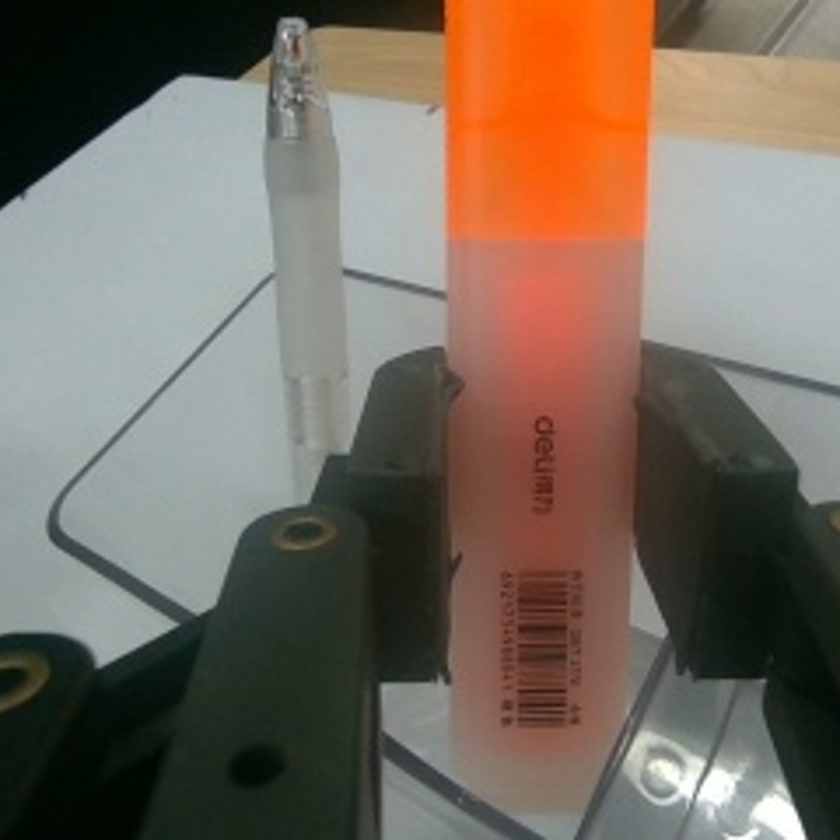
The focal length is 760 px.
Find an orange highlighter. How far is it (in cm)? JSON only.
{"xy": [544, 57], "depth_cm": 7.8}
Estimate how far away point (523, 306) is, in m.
0.086
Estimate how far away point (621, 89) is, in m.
0.080
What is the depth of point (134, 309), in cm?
32.0
